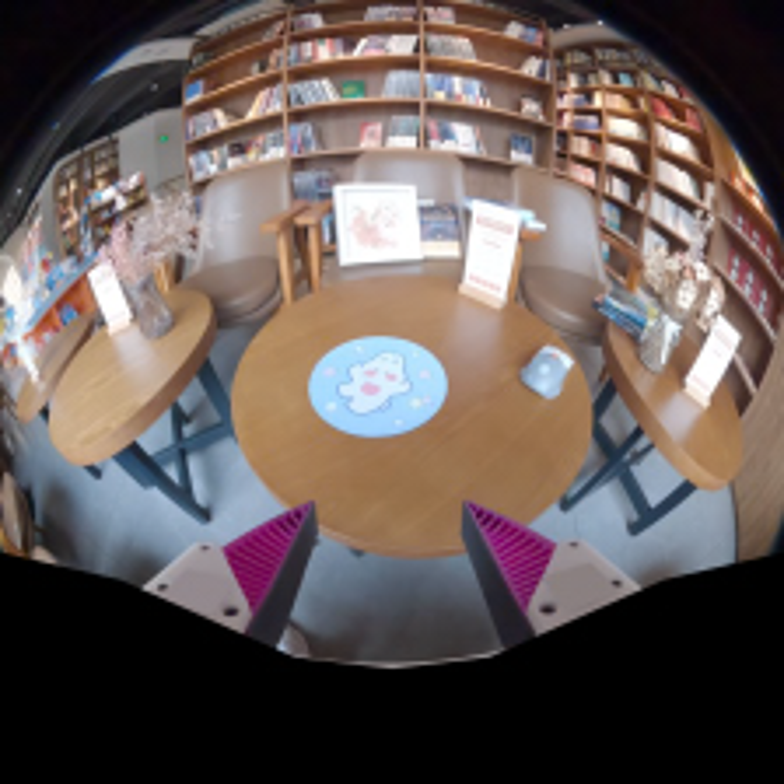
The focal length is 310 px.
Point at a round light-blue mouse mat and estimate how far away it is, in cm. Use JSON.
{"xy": [376, 383], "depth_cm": 44.8}
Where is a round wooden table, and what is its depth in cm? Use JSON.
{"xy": [439, 474], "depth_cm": 34.9}
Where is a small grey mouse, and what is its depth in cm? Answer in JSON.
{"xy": [547, 369], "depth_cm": 42.5}
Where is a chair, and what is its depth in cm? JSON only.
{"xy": [421, 176], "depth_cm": 95.6}
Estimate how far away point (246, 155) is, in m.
1.456
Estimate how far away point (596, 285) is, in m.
0.990
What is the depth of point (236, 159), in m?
1.434
